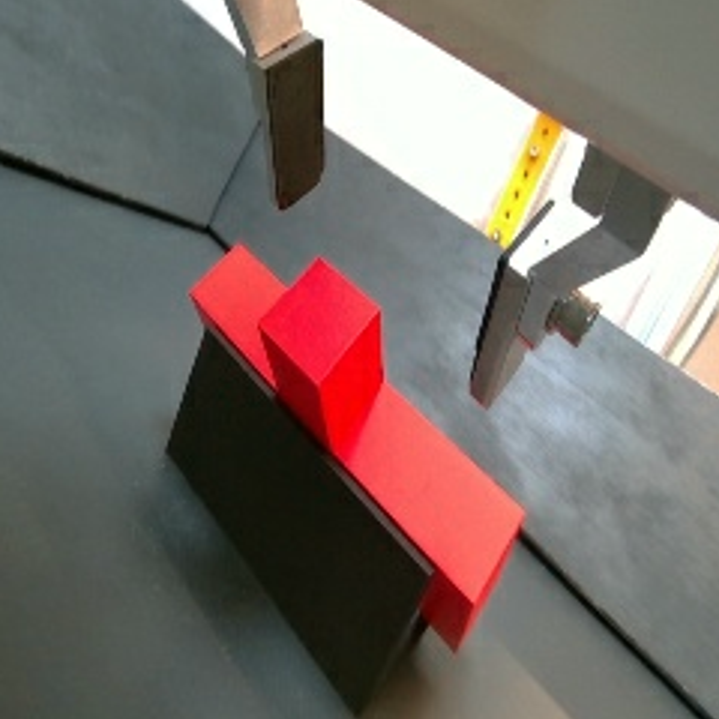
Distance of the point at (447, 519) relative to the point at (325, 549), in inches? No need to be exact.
~2 inches
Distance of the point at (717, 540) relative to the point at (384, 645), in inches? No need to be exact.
~13 inches
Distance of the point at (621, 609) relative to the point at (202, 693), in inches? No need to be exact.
~12 inches
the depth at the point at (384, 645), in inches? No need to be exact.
About 6 inches from the camera.
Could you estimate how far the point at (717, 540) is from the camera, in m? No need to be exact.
It's about 0.35 metres away.
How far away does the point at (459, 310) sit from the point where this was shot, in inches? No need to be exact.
Somewhere near 18 inches.
